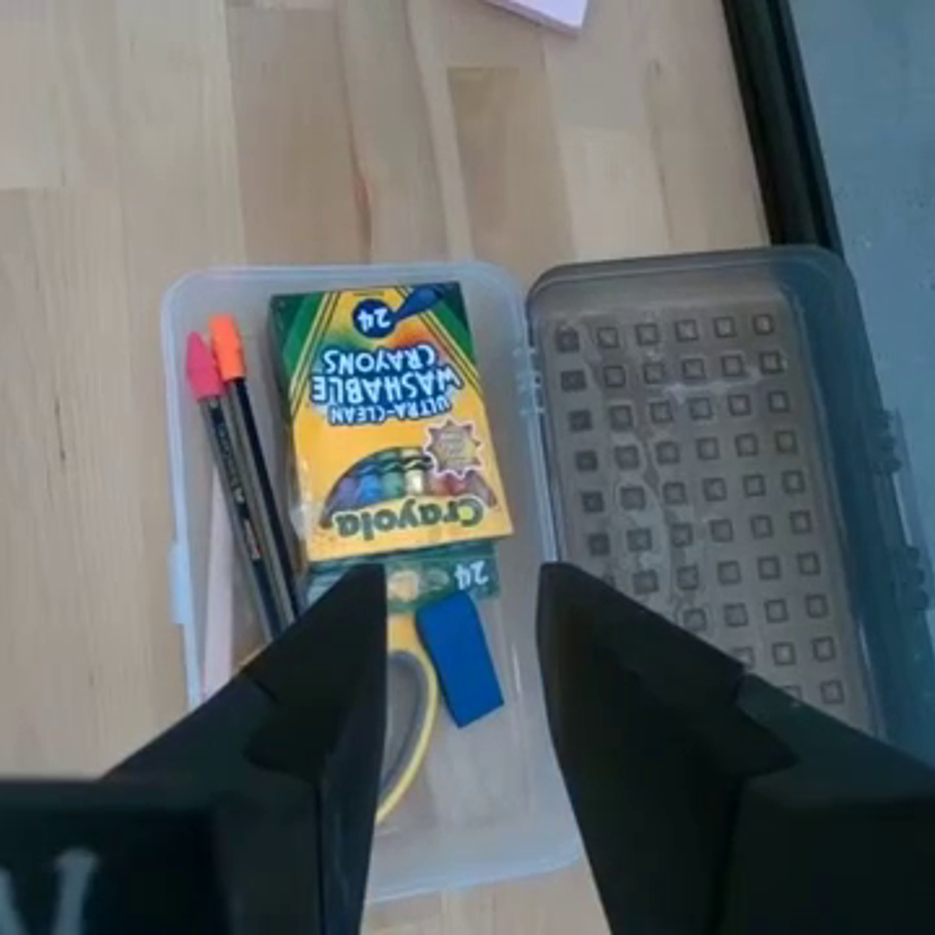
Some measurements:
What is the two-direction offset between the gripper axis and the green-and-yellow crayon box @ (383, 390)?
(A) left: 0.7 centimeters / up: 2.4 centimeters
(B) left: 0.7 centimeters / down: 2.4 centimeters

B

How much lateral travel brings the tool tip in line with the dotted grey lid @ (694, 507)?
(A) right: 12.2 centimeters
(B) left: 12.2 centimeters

A

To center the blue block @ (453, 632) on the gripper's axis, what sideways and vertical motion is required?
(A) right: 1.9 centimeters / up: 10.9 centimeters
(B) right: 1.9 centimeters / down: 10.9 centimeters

B

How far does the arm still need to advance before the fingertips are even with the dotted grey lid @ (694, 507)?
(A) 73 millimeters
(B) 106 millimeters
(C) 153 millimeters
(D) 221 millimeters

D

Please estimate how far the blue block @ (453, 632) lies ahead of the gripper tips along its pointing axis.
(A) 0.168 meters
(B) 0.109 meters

A

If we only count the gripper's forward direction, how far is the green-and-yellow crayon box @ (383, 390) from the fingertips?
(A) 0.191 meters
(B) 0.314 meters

A

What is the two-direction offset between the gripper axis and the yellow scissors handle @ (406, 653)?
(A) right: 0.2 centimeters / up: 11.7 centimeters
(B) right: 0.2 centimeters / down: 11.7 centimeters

B

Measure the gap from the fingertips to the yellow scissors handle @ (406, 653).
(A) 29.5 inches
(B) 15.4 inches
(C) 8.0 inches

C

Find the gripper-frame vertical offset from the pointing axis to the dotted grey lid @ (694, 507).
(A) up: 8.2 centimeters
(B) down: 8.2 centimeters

B

